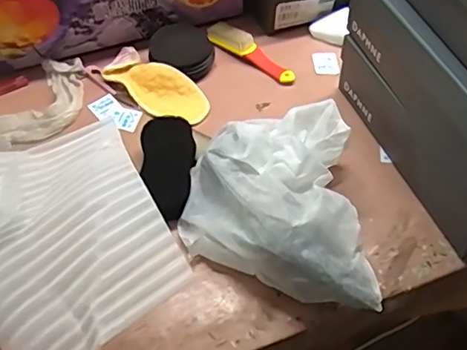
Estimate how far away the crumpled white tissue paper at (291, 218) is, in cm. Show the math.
Opposite edges: (307, 104), (307, 303)
Actual span parallel to the image plane: about 21.1 cm
Span in pixels = 303 - 104 = 199 px
Focal length: about 540 px
Depth = focal length * actual span / span in pixels = 540 * 21.1 / 199 = 57.3 cm
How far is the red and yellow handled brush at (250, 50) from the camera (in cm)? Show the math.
Opposite edges: (208, 28), (295, 80)
Actual span parallel to the image plane: about 15.2 cm
Span in pixels = sqrt((295 - 208)^2 + (80 - 28)^2) = 101 px
Depth = focal length * actual span / span in pixels = 540 * 15.2 / 101 = 81.3 cm
